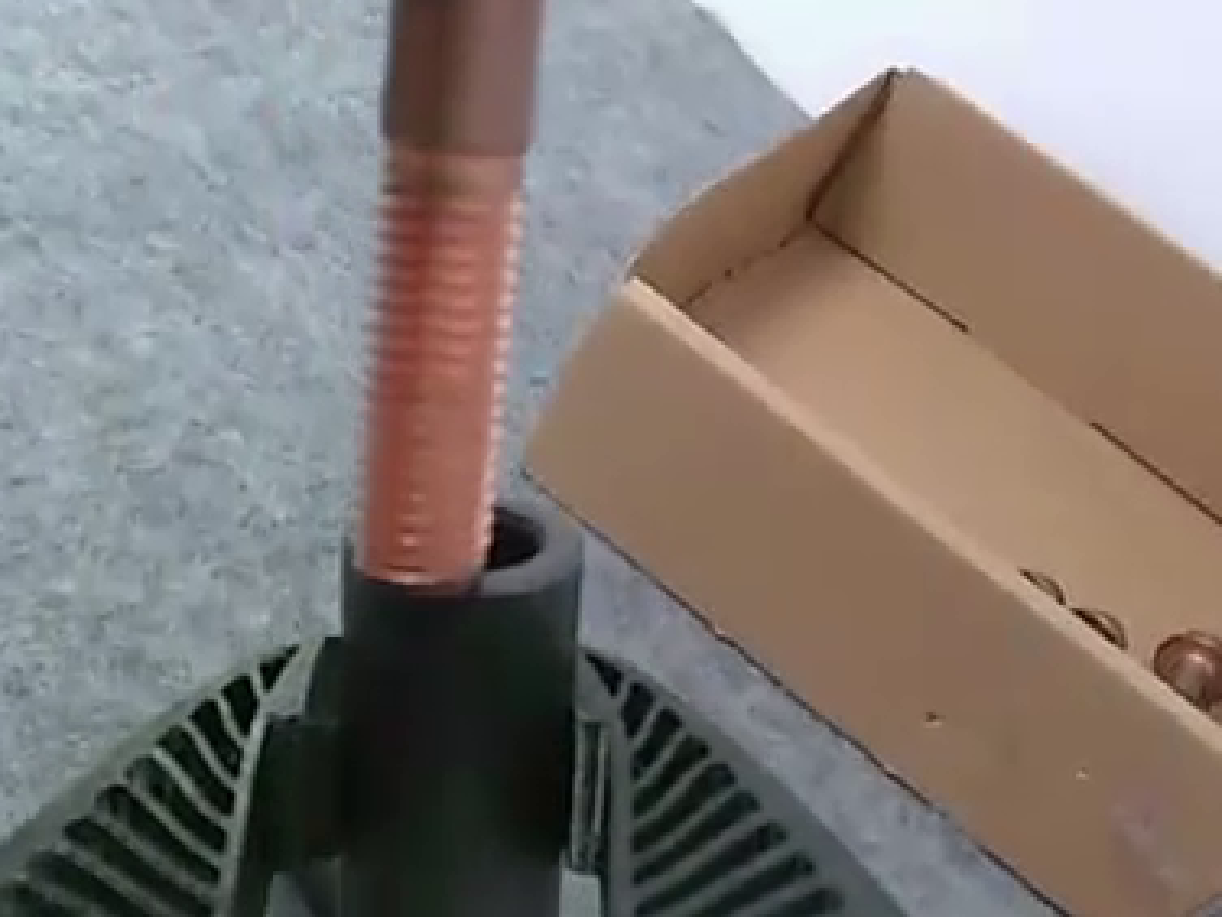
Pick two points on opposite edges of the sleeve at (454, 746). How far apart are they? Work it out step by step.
True size ≈ 2.5 cm
Opposite edges: (273, 737), (572, 753)
Apparent size = √((572 − 273)² + (753 − 737)²) = 299 px
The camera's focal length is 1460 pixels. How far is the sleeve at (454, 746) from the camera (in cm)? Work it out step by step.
Depth = focal length × true size / apparent size = 1460 × 2.5 / 299 = 12.2 cm
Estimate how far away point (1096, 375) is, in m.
0.477
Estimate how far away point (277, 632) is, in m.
0.319
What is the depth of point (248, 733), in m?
0.115
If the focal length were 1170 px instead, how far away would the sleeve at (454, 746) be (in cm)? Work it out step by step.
Depth = focal length × true size / apparent size = 1170 × 2.5 / 299 = 9.8 cm
